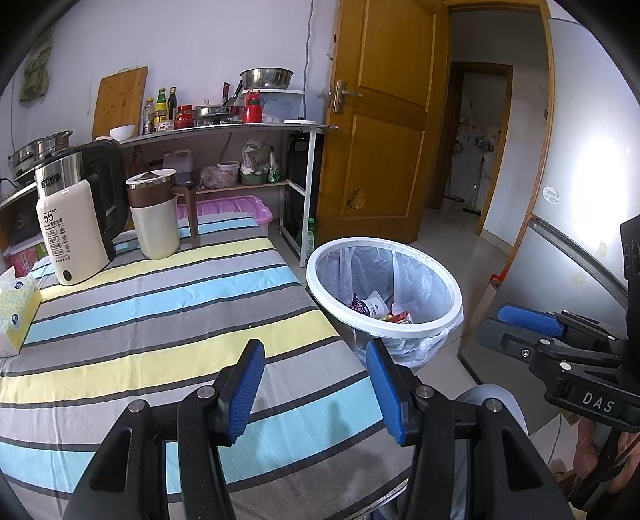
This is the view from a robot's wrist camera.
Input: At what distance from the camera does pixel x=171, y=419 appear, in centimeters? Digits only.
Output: 6.4
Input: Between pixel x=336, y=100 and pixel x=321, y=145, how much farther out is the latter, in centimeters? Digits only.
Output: 21.3
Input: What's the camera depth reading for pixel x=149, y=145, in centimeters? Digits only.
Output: 90.9
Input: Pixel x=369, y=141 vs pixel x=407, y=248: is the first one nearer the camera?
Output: No
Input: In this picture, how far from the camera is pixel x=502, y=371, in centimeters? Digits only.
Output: 70.6
